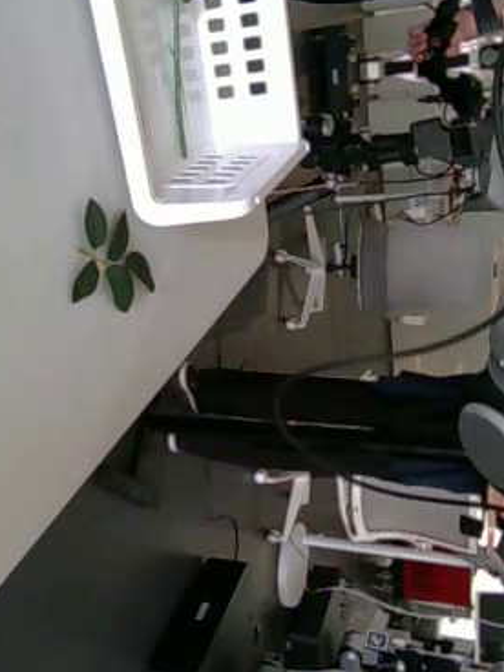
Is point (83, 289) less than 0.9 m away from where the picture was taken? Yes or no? Yes.
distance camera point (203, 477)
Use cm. Around 270.5 cm.
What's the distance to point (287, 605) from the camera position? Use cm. Around 349.3 cm.
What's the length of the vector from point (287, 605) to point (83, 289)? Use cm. Around 319.7 cm.
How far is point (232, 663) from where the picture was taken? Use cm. Around 260.9 cm.
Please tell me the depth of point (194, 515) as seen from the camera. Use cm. Around 261.8 cm.
